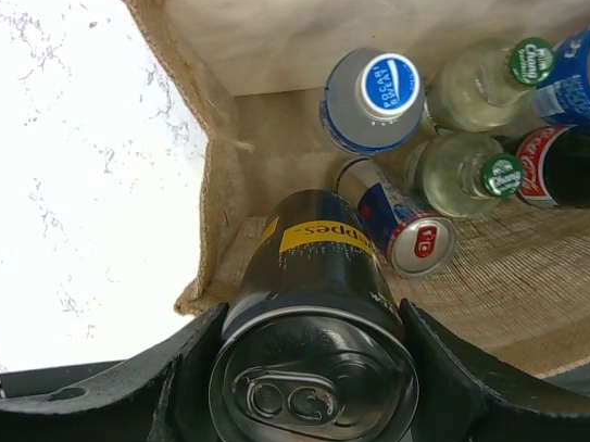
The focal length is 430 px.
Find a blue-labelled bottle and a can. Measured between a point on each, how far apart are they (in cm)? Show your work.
Blue-labelled bottle: at (371, 110), depth ≈ 21.4 cm
Can: at (312, 394), depth ≈ 10.3 cm
Gap in the image plane ≈ 11.1 cm
Depth gap = 21.4 - 10.3 = 11.1 cm
Total distance = √(gap in the image plane² + depth gap²) = √(11.1² + 11.1²) = 15.7 cm
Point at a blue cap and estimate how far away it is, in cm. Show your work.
Location: (390, 81)
Edge pixels: (391, 53), (391, 117)
Size in pixels = 117 - 53 = 64 px
Actual size ≈ 3.0 cm
Depth = focal length · actual size / size in pixels = 430 · 3.0 / 64 = 20.2 cm
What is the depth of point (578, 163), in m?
0.255
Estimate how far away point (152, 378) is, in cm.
8.1
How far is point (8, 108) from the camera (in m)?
0.398
